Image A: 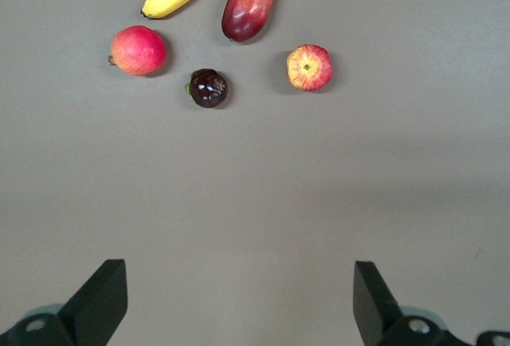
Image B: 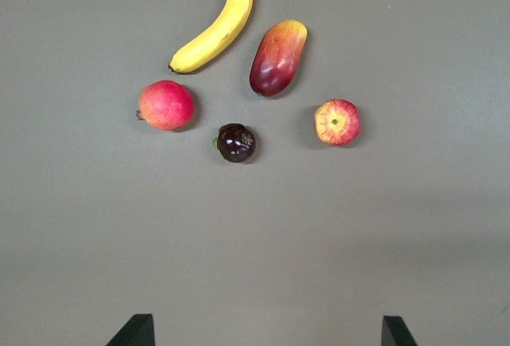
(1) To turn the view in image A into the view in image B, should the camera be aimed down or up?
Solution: Up
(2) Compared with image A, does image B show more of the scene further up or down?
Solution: Up
